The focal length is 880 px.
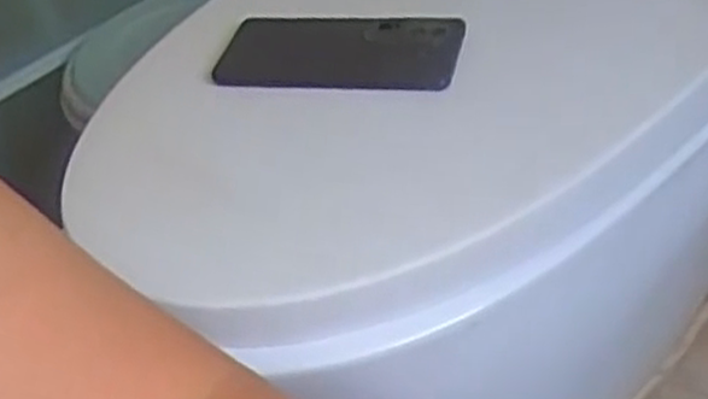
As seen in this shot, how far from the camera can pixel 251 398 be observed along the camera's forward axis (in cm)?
29.2

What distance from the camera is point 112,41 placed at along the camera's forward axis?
101.0 centimetres

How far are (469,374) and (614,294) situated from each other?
154 mm

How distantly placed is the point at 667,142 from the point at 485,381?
0.614 ft

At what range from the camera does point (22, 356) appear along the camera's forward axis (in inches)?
9.62

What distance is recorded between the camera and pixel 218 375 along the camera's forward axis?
0.295 metres

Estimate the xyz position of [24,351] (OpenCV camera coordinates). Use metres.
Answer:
(-0.091, 0.042, 0.245)

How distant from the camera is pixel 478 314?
48.7cm

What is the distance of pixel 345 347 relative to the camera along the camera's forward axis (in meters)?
0.479

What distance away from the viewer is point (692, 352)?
2.983 feet

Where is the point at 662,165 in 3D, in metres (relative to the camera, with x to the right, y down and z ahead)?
(0.186, -0.021, 0.533)

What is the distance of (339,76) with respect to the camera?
1.868ft

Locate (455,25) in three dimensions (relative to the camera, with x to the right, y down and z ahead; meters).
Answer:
(0.068, -0.118, 0.594)

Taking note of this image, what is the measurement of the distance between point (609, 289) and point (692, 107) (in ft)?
0.486

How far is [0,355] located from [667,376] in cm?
78.3

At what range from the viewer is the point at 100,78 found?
3.355ft
